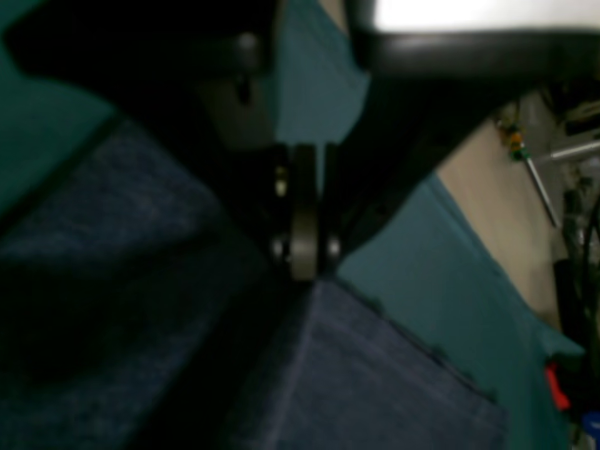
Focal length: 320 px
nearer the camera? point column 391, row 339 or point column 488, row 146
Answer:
Point column 391, row 339
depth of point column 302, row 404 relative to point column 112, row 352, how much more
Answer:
5.3 centimeters
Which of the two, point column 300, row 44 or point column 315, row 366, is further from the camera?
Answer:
Point column 300, row 44
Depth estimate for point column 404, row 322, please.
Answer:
24.8 centimeters
